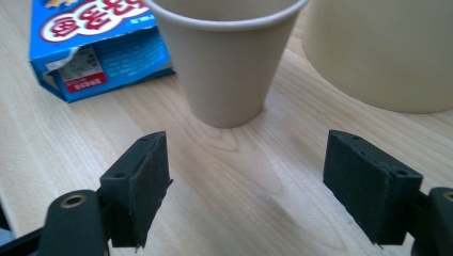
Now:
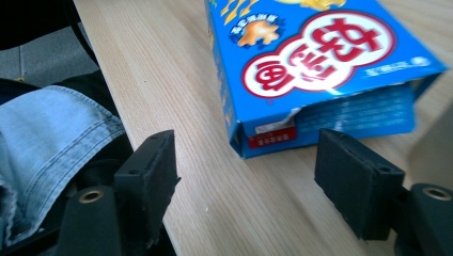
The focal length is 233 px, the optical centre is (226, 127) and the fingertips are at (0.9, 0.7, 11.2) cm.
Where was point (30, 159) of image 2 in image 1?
out of view
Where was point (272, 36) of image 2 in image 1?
[74, 0]
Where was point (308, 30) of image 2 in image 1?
out of view
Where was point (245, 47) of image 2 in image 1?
[50, 8]
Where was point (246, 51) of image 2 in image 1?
[50, 11]
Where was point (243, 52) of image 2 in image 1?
[47, 12]
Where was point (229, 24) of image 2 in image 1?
out of view
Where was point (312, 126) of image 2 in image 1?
[118, 71]
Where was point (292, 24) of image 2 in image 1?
out of view
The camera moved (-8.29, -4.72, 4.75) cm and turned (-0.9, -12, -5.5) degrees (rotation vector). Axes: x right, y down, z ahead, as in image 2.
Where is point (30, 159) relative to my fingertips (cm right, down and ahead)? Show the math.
In image 1: out of view, so can't triangulate
Depth ≈ 18.6 cm
Right of the camera ≈ -15.8 cm
Down from the camera ≈ 2.6 cm
From the fingertips = (right, down, depth) - fingertips = (-15.8, 2.6, 18.6) - (0.9, 0.7, 11.2) = (-16.7, 1.9, 7.4) cm
Between the fingers? no
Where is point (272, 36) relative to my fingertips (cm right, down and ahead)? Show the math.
In image 1: (74, 0)
Lens distortion: small
With the camera's turn undone = (74, 0) rotated by (0.9, 12, 5.5) degrees = (146, -3)
Parallax in x = 146 - 272 = -126 px
Pixels from centre = 146 - 226 = -80 px
Depth = (focal length × move right - pixels from centre × move ahead) / parallax = (233 × (-8.29) - (-80) × 4.75) / (-126) = (-1931.57 - (-380)) / (-126) = -1551.57 / (-126) = 12.3 cm
Right of the camera = (x - centre x) × depth / focal length = (272 - 226) × 12.3 / 233 = 2.4 cm
Down from the camera = (y - centre y) × depth / focal length = (36 - 127) × 12.3 / 233 = -4.8 cm
From the fingertips = (right, down, depth) - fingertips = (2.4, -4.8, 12.3) - (0.9, 0.7, 11.2) = (1.5, -5.5, 1.1) cm
Between the fingers? no
